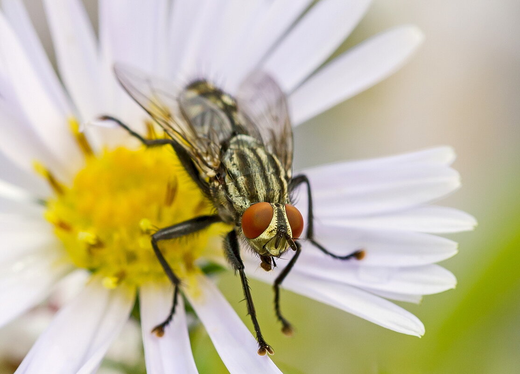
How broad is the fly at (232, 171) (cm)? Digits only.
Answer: 0.7
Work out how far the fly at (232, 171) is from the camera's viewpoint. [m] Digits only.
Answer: 0.040
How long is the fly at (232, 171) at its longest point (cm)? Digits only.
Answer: 1.1
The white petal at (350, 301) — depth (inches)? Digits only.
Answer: 1.5
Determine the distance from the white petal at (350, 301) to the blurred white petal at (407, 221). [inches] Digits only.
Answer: 0.2
